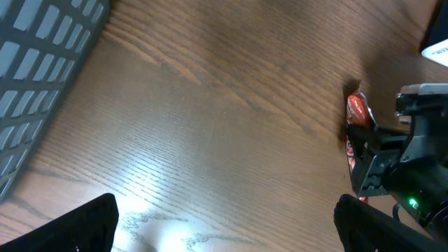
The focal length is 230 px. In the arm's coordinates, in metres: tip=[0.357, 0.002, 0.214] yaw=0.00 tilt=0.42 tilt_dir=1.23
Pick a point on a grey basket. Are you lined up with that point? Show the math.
Grey basket: at (50, 28)
Where the gripper would land: (200, 140)
Error right in the picture ≈ -0.126 m
Error up in the picture ≈ 0.105 m
Picture right, in the arm's axes = (cos(yaw), sin(yaw)) = (cos(0.00), sin(0.00)) = (1.000, 0.000)
Picture up, in the arm's axes = (-sin(yaw), cos(yaw)) = (0.000, 1.000)
Move = error right × picture right + error up × picture up = -0.126 × (1.000, 0.000) + 0.105 × (0.000, 1.000) = (-0.126, 0.105) m
New position = tip + move = (0.357, 0.002) + (-0.126, 0.105) = (0.231, 0.107) m
Length of the move = √((-0.126)² + 0.105²) = 0.164 m
Lined up (within 0.02 m)? 0.164 ≥ 0.02, so no
